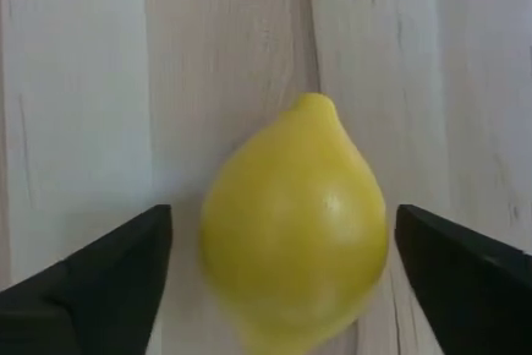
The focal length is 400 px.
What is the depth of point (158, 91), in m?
0.120
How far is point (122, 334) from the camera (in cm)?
7.6
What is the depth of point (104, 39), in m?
0.121
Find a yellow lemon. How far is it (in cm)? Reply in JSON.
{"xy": [295, 246], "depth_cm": 8.3}
